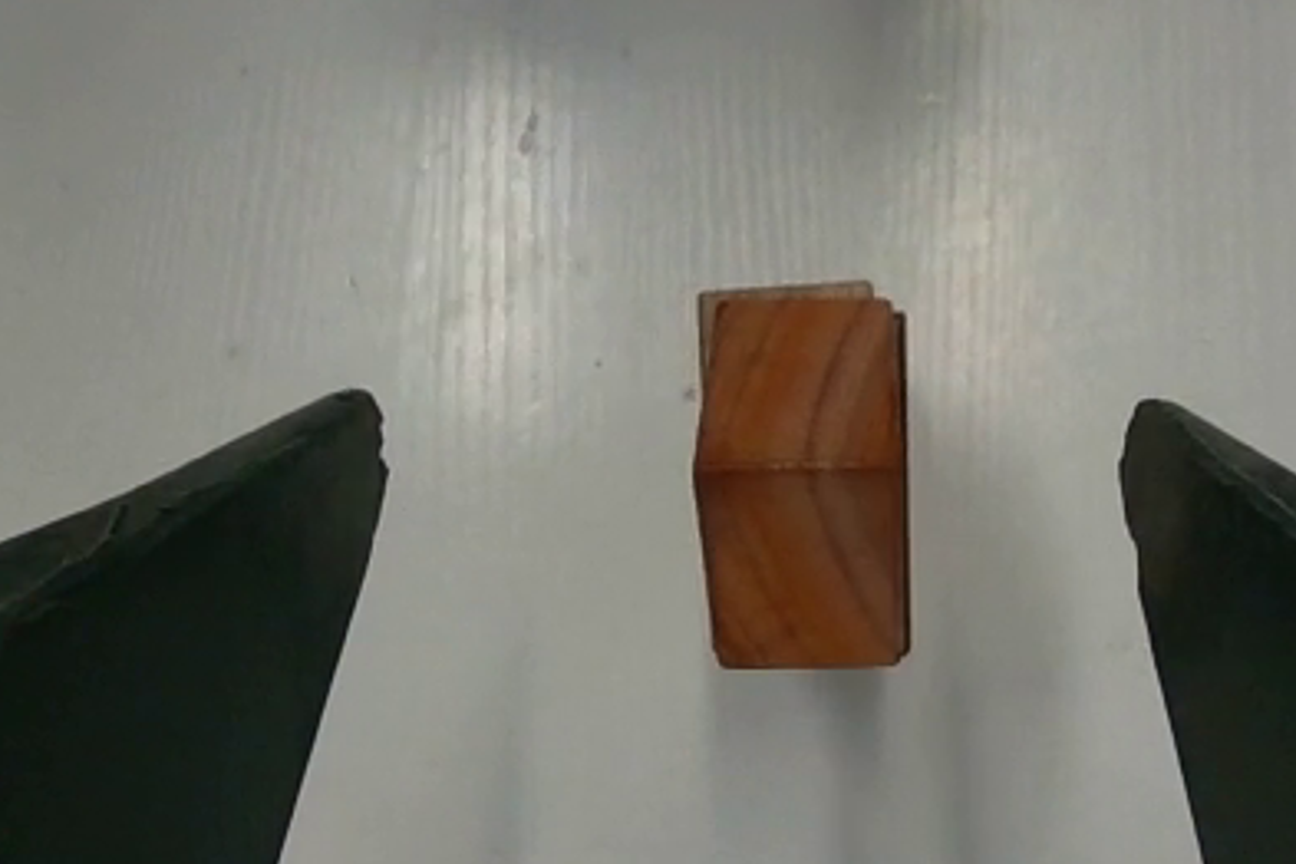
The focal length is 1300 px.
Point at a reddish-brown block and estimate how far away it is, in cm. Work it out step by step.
Location: (802, 446)
Edge pixels: (797, 291), (805, 664)
Apparent size = sqrt((805 - 797)^2 + (664 - 291)^2) = 373 px
Actual size: about 6.0 cm
Depth = focal length * actual size / apparent size = 1300 * 6.0 / 373 = 20.9 cm
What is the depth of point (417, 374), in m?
0.310
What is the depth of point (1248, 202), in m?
0.305
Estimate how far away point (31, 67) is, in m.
0.333
